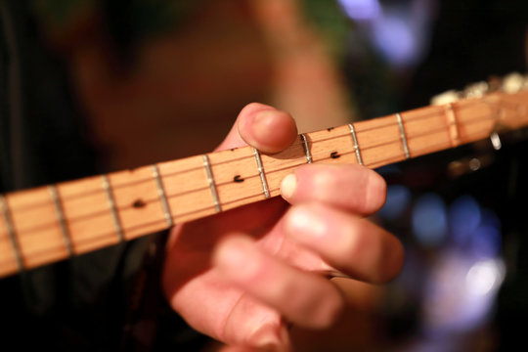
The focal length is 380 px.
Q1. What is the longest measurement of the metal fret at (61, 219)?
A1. 2.8 cm

